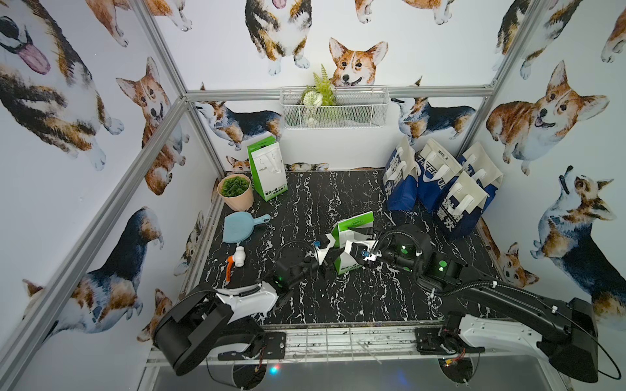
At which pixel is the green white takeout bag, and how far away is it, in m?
(266, 162), 0.970 m
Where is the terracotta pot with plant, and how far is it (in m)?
(236, 189), 1.036 m
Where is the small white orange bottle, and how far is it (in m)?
(239, 258), 0.910 m
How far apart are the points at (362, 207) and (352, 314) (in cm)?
44.7
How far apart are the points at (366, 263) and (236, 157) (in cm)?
86.1
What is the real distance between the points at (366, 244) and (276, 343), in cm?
46.7
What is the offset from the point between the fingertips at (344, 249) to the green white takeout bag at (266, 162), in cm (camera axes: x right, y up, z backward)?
-29.9, 30.5, -18.3
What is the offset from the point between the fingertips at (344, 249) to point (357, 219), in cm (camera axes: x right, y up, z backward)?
3.7, 10.2, 4.8
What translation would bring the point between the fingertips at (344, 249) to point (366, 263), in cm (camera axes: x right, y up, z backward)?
4.6, 0.4, 16.7
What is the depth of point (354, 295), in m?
0.856
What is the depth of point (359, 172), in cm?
124.7
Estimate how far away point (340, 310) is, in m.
0.820
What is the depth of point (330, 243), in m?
0.685
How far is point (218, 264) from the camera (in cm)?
93.3
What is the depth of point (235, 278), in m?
0.902
